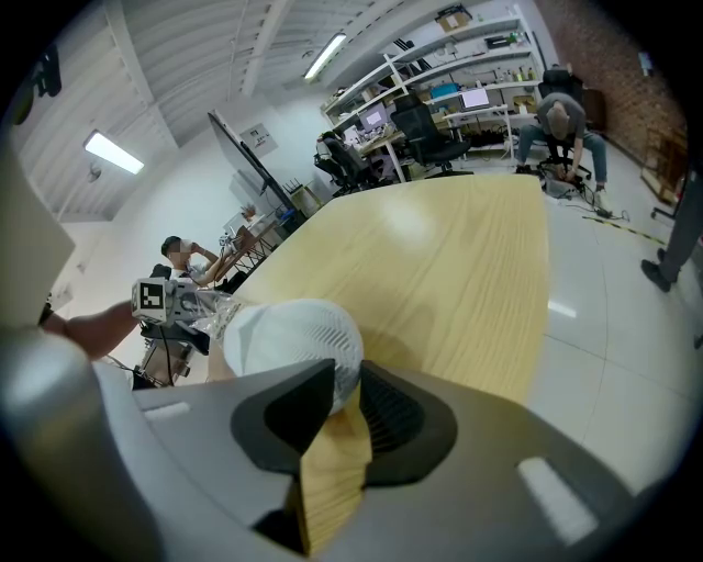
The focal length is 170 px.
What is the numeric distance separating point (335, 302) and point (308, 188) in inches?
122.69

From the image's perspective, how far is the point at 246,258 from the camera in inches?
84.01

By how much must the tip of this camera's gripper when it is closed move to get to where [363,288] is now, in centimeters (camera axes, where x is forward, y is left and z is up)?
(9.5, -2.3, 4.3)

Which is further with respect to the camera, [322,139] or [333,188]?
[333,188]

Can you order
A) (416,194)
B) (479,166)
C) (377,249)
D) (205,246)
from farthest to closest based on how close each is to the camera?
(205,246), (479,166), (416,194), (377,249)

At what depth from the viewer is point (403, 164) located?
2.16 m

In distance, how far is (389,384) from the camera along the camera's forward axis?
0.248 feet

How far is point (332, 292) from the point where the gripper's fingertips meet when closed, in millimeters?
127

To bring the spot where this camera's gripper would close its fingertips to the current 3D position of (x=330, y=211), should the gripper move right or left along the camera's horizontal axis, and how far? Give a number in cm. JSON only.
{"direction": "left", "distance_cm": 5.6}

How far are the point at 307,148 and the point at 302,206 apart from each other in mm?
1300

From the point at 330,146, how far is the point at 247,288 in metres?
2.34

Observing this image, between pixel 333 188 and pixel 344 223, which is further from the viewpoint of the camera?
pixel 333 188

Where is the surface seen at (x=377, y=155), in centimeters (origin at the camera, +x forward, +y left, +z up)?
(214.9, -41.6, 189.5)

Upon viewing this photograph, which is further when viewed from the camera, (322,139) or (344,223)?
(322,139)

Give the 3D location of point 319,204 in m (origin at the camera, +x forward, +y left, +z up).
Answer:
(2.925, 0.576, 1.417)

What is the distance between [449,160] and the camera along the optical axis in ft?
4.22

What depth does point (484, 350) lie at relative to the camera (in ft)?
0.30

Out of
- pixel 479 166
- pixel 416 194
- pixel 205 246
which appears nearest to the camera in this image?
pixel 416 194

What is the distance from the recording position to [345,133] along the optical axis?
2.33 metres

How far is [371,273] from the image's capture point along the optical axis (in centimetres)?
21.0

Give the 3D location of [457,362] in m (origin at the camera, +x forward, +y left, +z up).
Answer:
(0.099, -0.076, -0.059)

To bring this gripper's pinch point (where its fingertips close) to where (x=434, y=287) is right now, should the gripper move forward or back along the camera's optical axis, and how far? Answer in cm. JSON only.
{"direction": "forward", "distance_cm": 4.4}

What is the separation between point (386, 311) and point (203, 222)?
10.935 feet

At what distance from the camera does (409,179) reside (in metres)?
2.17

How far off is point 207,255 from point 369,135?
2962 mm

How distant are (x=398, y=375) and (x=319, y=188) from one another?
11.990 feet

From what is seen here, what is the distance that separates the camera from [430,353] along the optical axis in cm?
11.4
